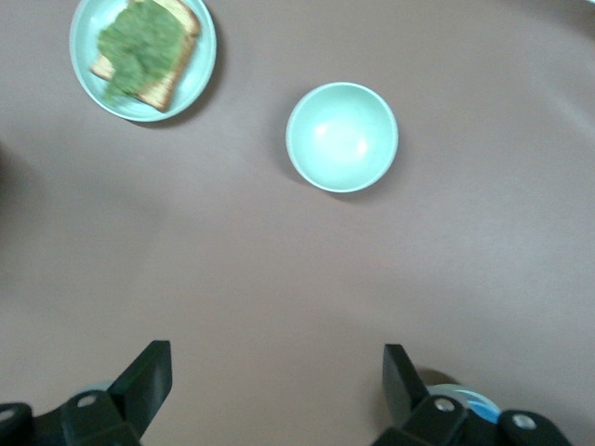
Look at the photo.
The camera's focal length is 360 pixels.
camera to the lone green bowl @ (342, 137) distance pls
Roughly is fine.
Roughly 0.49 metres from the viewpoint.
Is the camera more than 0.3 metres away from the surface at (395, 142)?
Yes
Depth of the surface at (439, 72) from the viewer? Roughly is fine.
Around 0.49 metres.
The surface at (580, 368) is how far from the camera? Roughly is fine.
About 0.50 metres.
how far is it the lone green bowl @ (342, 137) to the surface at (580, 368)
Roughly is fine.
Around 0.47 metres, point to point.
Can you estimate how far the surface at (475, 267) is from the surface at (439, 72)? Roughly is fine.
Estimated: 0.27 metres.
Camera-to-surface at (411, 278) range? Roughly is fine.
Depth: 0.51 metres.
